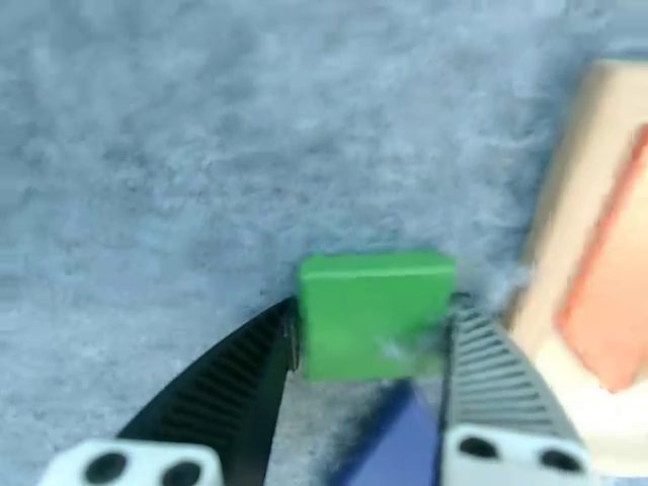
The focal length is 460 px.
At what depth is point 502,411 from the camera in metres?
0.08

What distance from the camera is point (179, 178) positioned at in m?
0.10

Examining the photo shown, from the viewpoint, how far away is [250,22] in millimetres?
82

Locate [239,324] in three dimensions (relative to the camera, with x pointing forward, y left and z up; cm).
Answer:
(11.6, 2.1, -2.1)

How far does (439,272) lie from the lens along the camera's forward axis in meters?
0.10

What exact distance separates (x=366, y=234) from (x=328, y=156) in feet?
0.07

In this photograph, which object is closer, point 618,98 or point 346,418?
point 618,98

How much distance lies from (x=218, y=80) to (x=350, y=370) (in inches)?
2.98

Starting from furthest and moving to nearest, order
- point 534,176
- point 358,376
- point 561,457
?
point 358,376 > point 534,176 > point 561,457

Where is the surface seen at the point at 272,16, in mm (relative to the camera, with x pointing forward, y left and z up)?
(81, 9, 40)

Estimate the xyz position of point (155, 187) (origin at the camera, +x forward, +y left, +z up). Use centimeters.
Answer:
(9.8, 3.6, 1.2)

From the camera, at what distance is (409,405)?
0.401 feet

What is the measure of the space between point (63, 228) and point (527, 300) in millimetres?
106

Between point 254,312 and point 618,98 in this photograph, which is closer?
point 618,98

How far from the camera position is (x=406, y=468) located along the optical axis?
13.3cm

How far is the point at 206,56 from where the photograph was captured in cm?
8.5

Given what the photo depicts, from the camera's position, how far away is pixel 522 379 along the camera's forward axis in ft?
0.30

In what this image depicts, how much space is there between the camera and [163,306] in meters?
0.11

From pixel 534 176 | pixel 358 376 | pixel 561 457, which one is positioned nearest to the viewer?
pixel 561 457

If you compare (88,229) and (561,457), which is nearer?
(561,457)

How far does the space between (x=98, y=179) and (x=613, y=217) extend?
105mm

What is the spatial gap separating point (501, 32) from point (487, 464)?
0.07m

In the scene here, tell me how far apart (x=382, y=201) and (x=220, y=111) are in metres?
0.04
